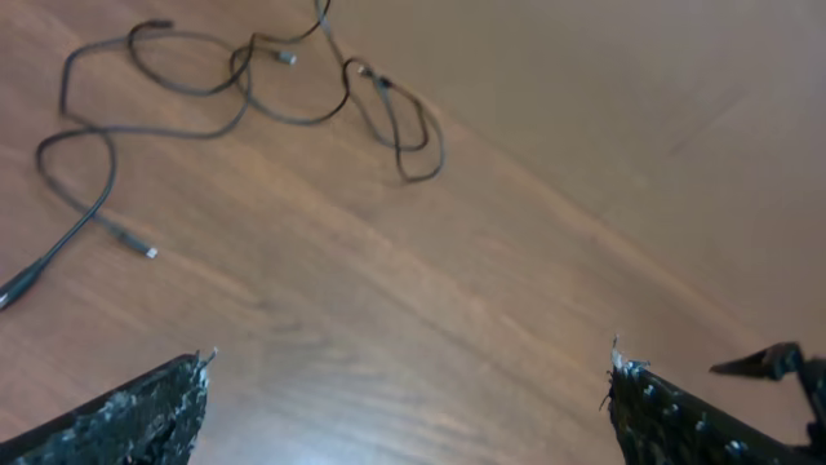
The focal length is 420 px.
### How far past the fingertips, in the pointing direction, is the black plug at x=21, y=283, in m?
Approx. 0.189 m

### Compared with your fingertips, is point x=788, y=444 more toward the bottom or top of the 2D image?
Bottom

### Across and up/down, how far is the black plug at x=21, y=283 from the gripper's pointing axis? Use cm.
Left: 29.1 cm, down: 9.7 cm

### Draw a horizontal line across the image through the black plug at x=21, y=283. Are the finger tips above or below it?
Below

